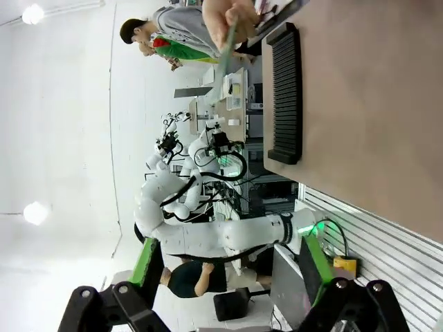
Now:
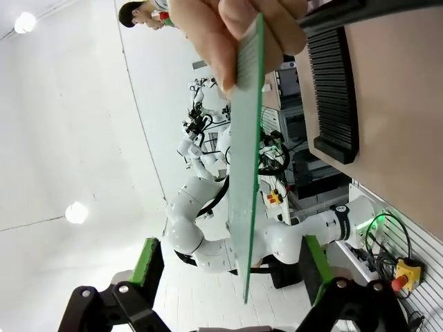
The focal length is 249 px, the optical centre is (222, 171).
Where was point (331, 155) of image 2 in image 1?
[280, 160]
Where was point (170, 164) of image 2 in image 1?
[131, 189]
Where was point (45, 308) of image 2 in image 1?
out of view
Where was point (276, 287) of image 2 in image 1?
[219, 320]
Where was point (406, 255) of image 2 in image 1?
[343, 254]
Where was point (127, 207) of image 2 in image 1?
[81, 223]
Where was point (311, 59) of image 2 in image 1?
[275, 88]
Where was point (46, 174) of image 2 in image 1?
[10, 172]
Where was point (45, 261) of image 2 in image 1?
out of view
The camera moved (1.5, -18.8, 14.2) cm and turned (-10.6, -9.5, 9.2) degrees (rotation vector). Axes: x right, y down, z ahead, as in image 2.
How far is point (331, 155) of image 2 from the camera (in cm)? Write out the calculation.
Same point in image 1: (280, 160)
Lens distortion: too large to triangulate
Estimated depth ≈ 63.4 cm
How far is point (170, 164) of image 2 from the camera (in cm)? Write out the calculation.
Same point in image 1: (131, 189)
Lens distortion: too large to triangulate
Estimated depth ≈ 532.2 cm
